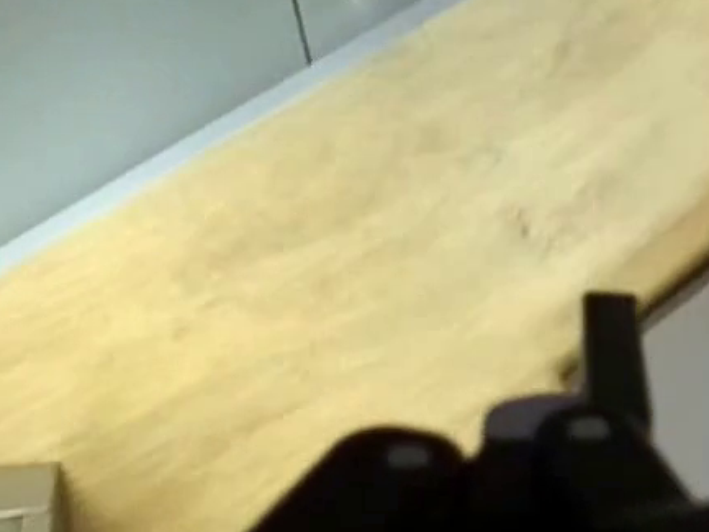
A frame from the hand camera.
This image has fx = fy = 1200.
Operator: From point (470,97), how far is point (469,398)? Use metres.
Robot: About 0.149 m
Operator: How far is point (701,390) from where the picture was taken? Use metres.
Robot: About 0.468 m
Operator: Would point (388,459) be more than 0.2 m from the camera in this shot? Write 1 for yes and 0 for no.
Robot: 0
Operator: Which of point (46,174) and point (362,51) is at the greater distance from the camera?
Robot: Point (46,174)
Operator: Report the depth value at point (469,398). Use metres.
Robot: About 0.566 m
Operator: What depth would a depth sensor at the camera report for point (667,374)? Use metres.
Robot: About 0.486 m
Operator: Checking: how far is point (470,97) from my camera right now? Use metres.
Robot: About 0.498 m
